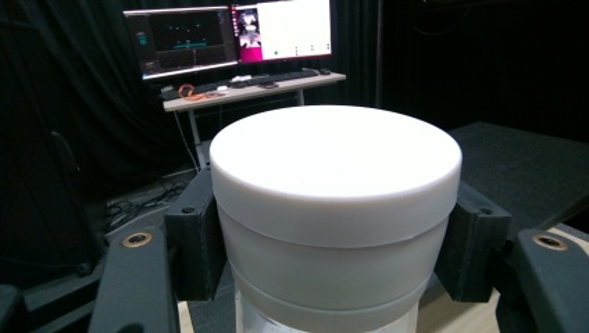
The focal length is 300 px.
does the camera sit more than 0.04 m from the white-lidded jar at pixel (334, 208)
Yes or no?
Yes
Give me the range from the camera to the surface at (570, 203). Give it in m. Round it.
0.25 m
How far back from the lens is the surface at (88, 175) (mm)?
1653 mm
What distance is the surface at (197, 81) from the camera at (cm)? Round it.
181 cm
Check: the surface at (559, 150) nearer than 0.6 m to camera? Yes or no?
Yes
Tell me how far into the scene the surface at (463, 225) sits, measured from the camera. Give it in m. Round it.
0.07 m
